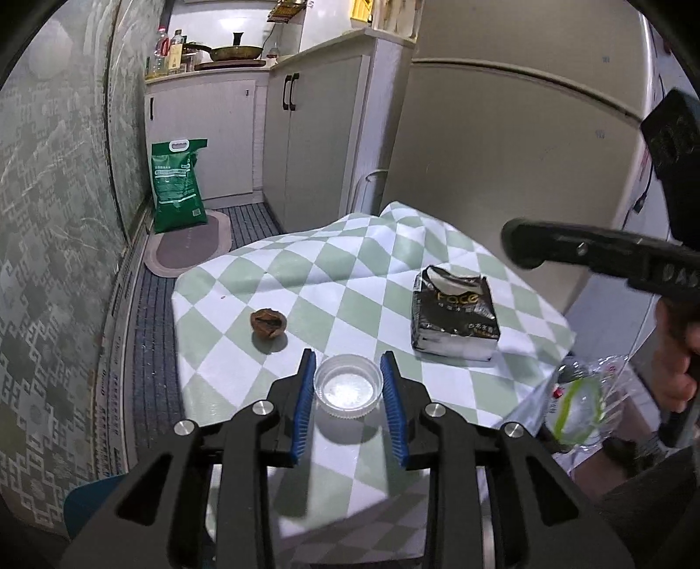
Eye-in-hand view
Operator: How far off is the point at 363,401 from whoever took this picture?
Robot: 4.2 in.
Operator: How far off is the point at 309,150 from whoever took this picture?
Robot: 25.9 in.
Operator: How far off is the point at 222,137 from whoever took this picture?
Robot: 39.9 in.
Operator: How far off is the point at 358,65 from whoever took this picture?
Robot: 14.9 in.
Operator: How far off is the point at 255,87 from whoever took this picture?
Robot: 36.2 in.
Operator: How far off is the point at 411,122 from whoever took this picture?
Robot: 15.8 in.
